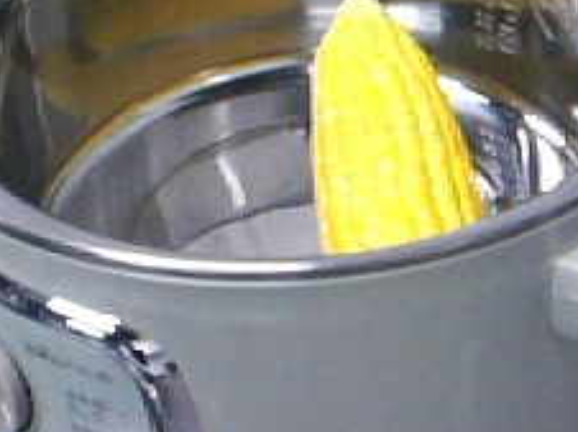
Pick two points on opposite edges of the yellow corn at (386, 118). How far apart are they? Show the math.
True span ≈ 4.7 cm
Endpoints: (310, 131), (454, 107)
Span in pixels = √((454 - 310)² + (131 - 107)²) = 146 px
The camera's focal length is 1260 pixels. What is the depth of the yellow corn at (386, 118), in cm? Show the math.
Distance = focal length × true span / span in pixels = 1260 × 4.7 / 146 = 40.6 cm
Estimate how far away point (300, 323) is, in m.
0.286
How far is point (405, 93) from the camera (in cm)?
40.1
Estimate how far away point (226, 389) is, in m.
0.299
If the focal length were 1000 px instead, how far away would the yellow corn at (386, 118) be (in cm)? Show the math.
Distance = focal length × true span / span in pixels = 1000 × 4.7 / 146 = 32.2 cm
